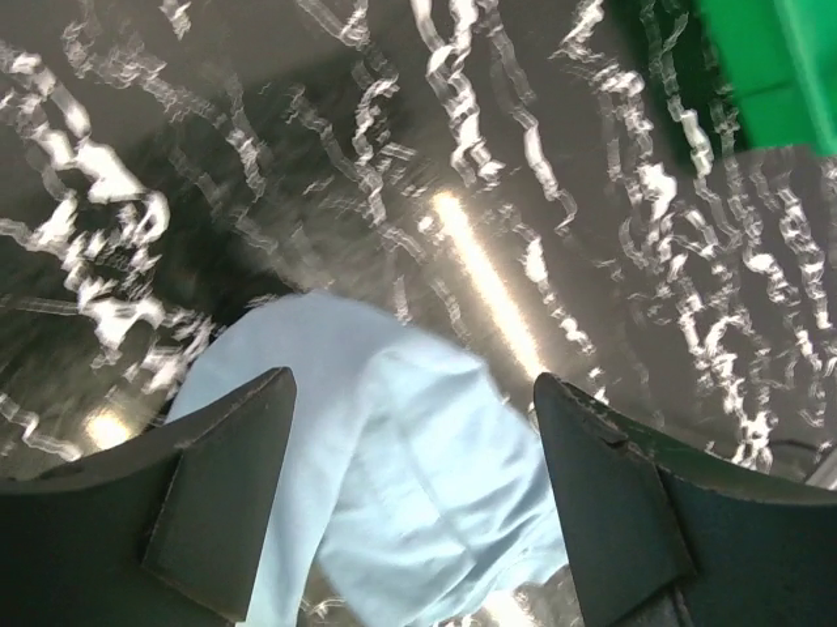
The depth at the green tray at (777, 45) is 0.347 m.
Lining my fingers up with the green tray takes a sideways move of 0.245 m to the right.
